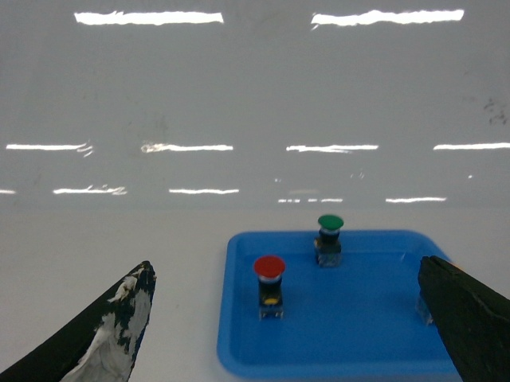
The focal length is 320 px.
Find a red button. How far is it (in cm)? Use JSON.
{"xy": [269, 266], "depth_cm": 37.7}
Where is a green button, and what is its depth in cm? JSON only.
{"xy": [330, 222], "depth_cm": 47.4}
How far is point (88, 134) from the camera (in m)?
0.671
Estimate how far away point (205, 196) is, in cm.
69.0
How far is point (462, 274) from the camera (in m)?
0.086
